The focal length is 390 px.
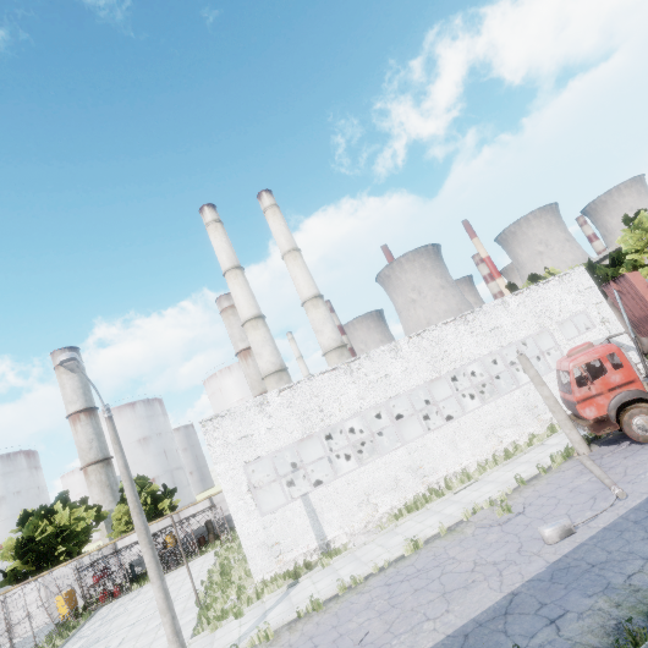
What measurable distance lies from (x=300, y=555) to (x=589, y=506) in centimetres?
1215

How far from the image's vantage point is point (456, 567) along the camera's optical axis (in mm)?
11495

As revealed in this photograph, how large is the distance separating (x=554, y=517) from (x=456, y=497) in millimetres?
6290

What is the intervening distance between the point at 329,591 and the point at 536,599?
771cm

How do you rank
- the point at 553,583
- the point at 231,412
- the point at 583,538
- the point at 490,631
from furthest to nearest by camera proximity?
the point at 231,412 > the point at 583,538 > the point at 553,583 > the point at 490,631

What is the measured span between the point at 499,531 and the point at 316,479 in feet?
47.6

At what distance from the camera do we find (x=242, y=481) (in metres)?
18.4

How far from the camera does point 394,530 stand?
17100 mm

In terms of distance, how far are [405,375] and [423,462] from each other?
4.62 m

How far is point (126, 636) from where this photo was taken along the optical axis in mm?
19049

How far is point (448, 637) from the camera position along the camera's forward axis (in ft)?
28.3

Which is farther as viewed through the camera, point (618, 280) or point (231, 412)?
point (231, 412)

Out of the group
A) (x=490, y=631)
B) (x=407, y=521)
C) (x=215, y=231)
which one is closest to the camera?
(x=490, y=631)

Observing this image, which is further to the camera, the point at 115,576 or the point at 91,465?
the point at 91,465

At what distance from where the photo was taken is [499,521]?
13308mm

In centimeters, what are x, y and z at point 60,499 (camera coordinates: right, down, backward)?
(-2744, 1835, -4030)

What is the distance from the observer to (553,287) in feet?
84.0

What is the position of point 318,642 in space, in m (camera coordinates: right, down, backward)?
(-0.16, 8.94, -10.79)

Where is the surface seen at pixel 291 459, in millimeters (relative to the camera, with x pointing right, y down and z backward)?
(-3049, 12720, -36360)

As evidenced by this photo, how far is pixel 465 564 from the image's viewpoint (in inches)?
452

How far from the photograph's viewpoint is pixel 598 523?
10486mm

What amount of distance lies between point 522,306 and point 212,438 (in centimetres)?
1997

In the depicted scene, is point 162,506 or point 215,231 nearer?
point 162,506
